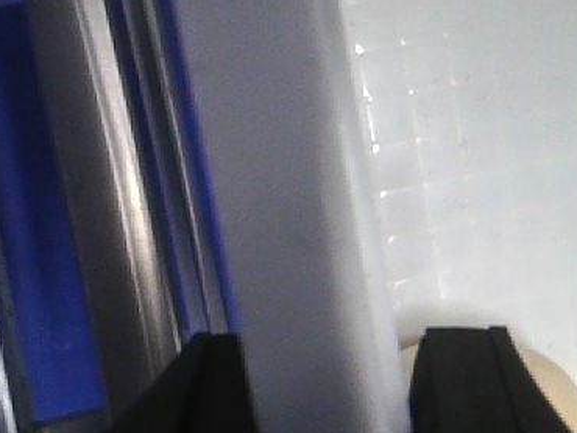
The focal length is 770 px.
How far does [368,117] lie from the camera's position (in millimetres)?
291

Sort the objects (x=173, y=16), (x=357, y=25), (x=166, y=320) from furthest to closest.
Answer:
(x=166, y=320), (x=357, y=25), (x=173, y=16)

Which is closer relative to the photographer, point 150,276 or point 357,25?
point 357,25

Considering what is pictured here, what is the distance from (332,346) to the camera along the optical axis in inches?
2.97

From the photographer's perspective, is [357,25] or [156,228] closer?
[357,25]

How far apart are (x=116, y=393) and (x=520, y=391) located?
0.929 ft

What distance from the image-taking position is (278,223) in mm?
73

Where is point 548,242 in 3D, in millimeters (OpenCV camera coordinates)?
(105, 10, 306)

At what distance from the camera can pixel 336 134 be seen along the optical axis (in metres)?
0.074

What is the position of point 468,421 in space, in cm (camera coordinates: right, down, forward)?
(2.0, 2.3, 8.7)

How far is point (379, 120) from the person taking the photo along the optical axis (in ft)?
0.959

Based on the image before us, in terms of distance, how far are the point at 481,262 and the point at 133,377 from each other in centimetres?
15.9

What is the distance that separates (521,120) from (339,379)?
9.73 inches

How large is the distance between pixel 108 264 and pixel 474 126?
0.566ft

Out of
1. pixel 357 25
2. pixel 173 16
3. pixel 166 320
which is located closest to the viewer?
pixel 173 16

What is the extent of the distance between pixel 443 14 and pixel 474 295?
11.1cm

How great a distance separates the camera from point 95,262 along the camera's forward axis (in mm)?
355

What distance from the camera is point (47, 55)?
356mm

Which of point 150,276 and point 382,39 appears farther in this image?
point 150,276

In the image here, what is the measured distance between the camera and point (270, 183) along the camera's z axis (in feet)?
0.240

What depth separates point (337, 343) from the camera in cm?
7.5

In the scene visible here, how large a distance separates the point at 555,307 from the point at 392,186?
0.084m

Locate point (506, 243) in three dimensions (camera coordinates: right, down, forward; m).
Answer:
(0.087, 0.011, 0.304)
